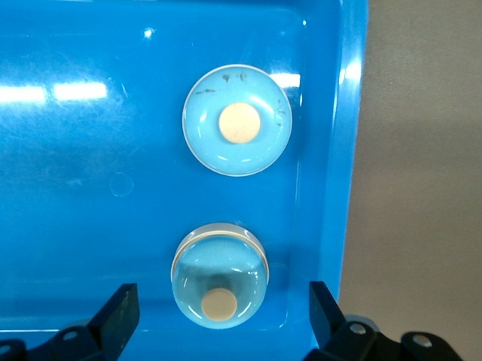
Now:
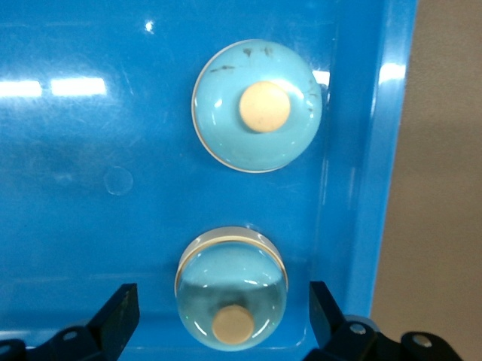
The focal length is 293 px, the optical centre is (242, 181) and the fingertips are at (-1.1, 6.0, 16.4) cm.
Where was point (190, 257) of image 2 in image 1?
[183, 249]
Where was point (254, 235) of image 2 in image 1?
[240, 230]
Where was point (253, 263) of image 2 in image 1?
[237, 253]
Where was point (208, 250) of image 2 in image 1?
[199, 242]
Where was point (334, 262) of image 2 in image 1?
[308, 252]
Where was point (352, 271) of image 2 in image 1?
[322, 259]
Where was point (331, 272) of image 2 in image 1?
[306, 261]
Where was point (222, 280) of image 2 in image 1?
[211, 268]
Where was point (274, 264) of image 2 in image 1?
[256, 254]
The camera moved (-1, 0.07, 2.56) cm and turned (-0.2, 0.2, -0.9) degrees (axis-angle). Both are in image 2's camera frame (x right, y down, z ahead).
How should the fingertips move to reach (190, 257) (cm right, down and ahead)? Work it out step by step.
Same point in image 1: (183, 249)
Lens distortion: small
With the camera's turn undone = (183, 249) rotated by (0.2, -0.2, 0.9) degrees = (181, 247)
Disparity in y = 247 - 257 = -10 px
Pixels from centre = 247 - 181 = 66 px
Depth = (focal length · move down - pixels from centre · move ahead) / disparity = (293 · 0.07 - 66 · 2.56) / (-10) = (20.51 - 168.96) / (-10) = -148.45 / (-10) = 14.8 cm
Right of the camera = (x - centre x) · depth / focal length = (190 - 242) · 14.8 / 293 = -2.6 cm
Down from the camera = (y - centre y) · depth / focal length = (257 - 181) · 14.8 / 293 = 3.8 cm
Offset = (right, down, depth) - fingertips = (-2.6, 3.8, 14.8) - (-1.1, 6.0, 16.4) = (-1.5, -2.2, -1.6) cm
Between the fingers? no
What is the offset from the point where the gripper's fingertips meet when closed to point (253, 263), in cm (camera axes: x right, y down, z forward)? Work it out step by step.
Same point in image 1: (237, 253)
Lens distortion: small
With the camera's turn undone = (237, 253) rotated by (0.2, -0.2, 0.9) degrees = (235, 252)
Disparity in x = 235 - 253 = -18 px
Pixels from centre = 235 - 242 = -7 px
Depth = (focal length · move right - pixels from centre · move ahead) / disparity = (293 · (-1) - (-7) · 2.56) / (-18) = (-293 - (-17.92)) / (-18) = -275.08 / (-18) = 15.3 cm
Right of the camera = (x - centre x) · depth / focal length = (253 - 242) · 15.3 / 293 = 0.6 cm
Down from the camera = (y - centre y) · depth / focal length = (263 - 181) · 15.3 / 293 = 4.3 cm
Offset = (right, down, depth) - fingertips = (0.6, 4.3, 15.3) - (-1.1, 6.0, 16.4) = (1.7, -1.7, -1.1) cm
Between the fingers? maybe
